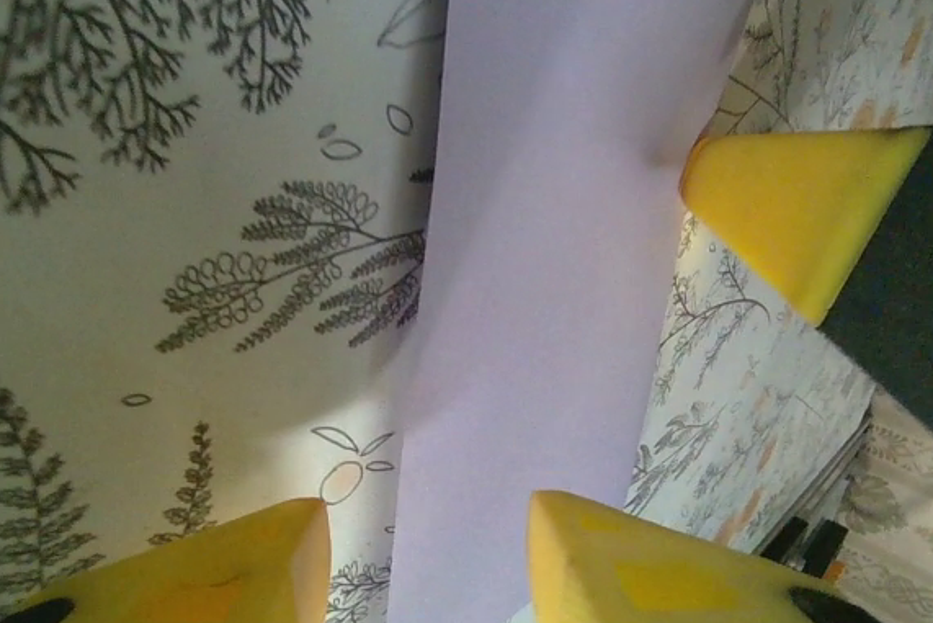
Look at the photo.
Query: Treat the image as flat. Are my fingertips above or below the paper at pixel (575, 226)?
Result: Below.
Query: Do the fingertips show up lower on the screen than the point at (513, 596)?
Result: No.
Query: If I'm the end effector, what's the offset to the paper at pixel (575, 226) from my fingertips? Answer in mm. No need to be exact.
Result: Right: 30 mm, up: 28 mm and forward: 51 mm.
